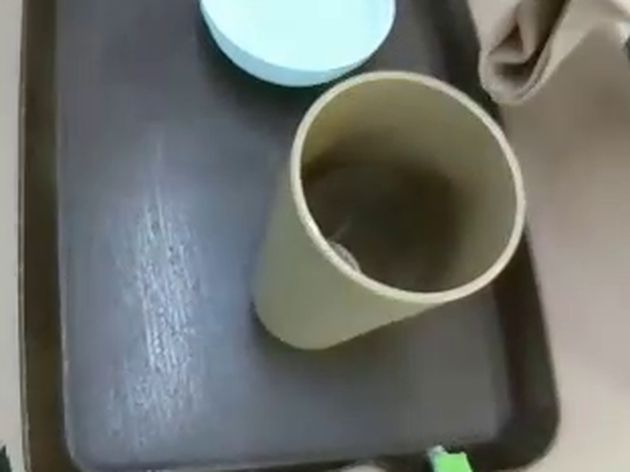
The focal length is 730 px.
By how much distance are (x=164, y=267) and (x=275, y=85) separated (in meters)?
0.132

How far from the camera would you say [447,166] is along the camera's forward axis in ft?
0.987

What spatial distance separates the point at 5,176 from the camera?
15.29 inches

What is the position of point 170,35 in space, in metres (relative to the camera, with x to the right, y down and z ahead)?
(-0.087, -0.125, 0.435)

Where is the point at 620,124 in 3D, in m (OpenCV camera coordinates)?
(0.222, -0.081, 0.496)

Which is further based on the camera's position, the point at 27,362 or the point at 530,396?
the point at 530,396

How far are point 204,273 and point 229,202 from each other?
0.142 ft

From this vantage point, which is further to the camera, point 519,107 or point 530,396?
point 519,107

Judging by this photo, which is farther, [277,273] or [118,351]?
[118,351]

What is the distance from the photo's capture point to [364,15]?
0.409 m

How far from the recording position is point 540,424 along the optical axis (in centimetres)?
39.1

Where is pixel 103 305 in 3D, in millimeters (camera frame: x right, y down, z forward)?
(-111, 37, 374)

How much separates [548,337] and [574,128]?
162 millimetres

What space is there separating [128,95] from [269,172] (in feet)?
0.312

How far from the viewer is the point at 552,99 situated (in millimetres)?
487

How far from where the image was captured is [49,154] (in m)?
0.391

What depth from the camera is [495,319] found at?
1.386ft

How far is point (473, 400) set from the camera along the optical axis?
1.327 feet

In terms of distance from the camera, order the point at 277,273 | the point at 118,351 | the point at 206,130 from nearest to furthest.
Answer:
1. the point at 277,273
2. the point at 118,351
3. the point at 206,130

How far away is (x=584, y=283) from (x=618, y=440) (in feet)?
0.330

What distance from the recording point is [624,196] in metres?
0.475

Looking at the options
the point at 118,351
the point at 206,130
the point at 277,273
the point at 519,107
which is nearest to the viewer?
the point at 277,273

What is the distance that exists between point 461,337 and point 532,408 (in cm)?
5.8
